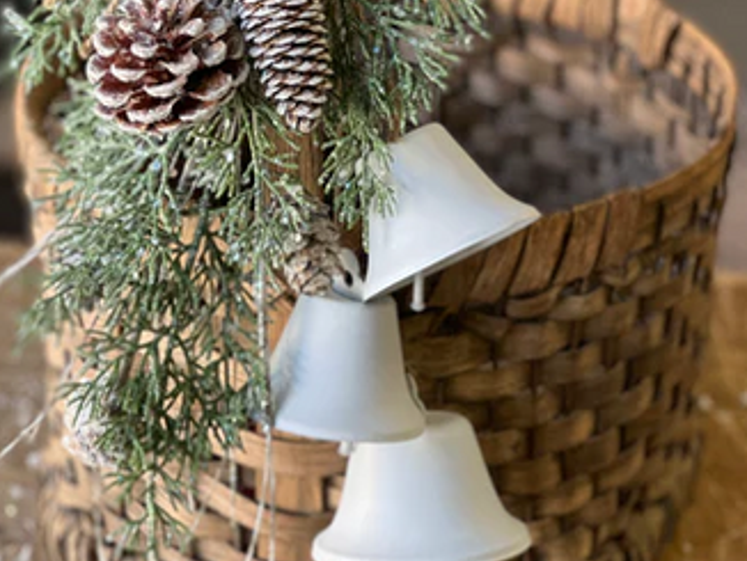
Where along the depth axis is the woven basket, counting from the camera (cm)?
It's roughly 91.2 centimetres from the lens.
What's the distance to the white metal bell at column 420, row 507 from the camera position (cm)?
Approximately 89.1 centimetres.
